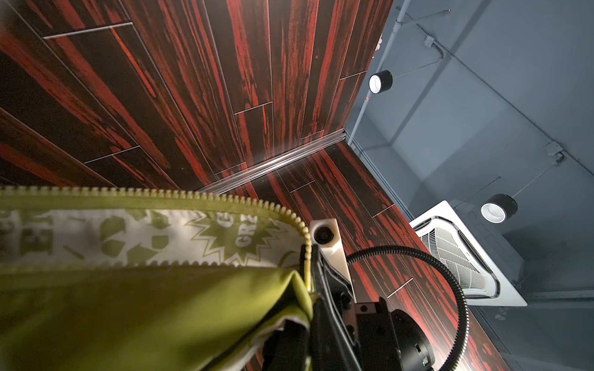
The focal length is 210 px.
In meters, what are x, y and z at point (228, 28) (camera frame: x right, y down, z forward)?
(-0.127, -0.273, 0.411)

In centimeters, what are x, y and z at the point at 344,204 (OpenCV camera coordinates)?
(18.2, 6.9, 80.4)

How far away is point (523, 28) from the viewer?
165.1cm

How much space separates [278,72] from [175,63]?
225 mm

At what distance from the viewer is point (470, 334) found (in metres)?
0.650

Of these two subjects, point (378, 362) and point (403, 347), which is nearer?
point (378, 362)

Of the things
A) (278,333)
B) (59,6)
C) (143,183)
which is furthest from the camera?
(143,183)

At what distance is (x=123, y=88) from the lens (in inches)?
16.07

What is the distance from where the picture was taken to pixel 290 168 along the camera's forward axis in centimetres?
86.6

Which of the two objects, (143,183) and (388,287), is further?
(388,287)

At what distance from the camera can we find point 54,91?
36.8 centimetres

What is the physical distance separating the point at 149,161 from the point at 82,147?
12.4 centimetres

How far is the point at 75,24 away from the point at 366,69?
670 mm

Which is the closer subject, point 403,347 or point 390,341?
point 390,341

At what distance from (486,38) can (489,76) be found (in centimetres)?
30.7

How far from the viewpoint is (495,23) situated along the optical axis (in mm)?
1786

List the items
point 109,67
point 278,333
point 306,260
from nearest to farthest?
point 278,333
point 306,260
point 109,67

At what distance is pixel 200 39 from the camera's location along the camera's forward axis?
1.325 feet

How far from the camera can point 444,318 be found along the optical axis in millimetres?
659

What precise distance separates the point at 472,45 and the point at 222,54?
2.578 meters

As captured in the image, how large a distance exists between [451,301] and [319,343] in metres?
0.854

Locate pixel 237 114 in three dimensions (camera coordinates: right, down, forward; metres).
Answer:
(-0.156, -0.176, 0.582)

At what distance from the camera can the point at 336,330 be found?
72mm
